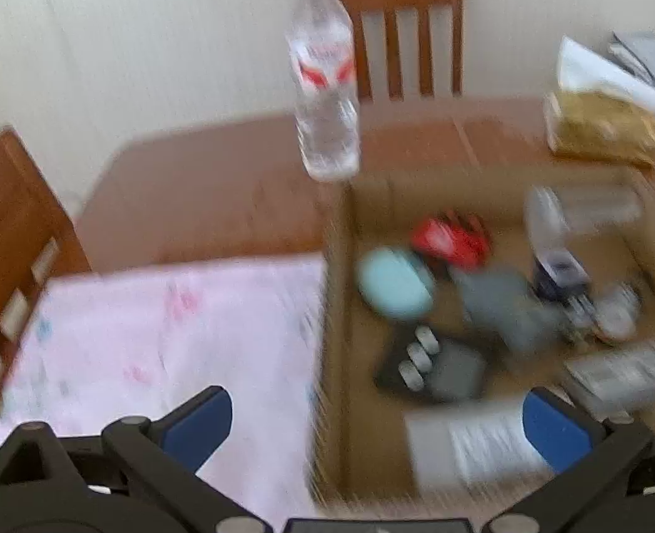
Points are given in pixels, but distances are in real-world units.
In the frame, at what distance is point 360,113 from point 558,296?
1.310 feet

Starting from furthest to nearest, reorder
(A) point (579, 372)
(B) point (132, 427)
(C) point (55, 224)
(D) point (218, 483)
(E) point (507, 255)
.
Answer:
1. (C) point (55, 224)
2. (E) point (507, 255)
3. (D) point (218, 483)
4. (A) point (579, 372)
5. (B) point (132, 427)

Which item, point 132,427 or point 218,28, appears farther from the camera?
point 218,28

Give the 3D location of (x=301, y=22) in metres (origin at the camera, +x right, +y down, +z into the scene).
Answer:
(-0.028, -0.219, 0.380)

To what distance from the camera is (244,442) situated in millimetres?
288

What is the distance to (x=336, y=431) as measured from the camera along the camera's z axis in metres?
0.24

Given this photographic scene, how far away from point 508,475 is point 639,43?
1.33 m

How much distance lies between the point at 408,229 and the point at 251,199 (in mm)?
182

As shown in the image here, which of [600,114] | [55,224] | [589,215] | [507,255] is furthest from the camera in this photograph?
[55,224]

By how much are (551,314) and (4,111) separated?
1.65m

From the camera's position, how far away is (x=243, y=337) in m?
0.35

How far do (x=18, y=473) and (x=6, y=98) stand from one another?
1610 millimetres

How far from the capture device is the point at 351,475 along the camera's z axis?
0.25 m

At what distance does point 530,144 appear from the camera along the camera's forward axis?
0.49 meters

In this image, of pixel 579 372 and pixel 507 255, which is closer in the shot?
pixel 579 372

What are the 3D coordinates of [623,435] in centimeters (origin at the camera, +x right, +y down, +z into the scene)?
(5.9, 3.4, 7.6)

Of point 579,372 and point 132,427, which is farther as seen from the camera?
point 579,372

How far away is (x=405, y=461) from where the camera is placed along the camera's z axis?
9.87 inches

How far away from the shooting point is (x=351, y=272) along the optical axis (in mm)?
361

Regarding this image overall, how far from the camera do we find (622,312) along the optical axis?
27.3 centimetres

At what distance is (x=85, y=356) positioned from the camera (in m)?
0.36

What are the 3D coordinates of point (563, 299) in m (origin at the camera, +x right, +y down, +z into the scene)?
(0.145, 0.020, 0.260)

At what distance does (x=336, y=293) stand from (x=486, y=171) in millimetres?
156
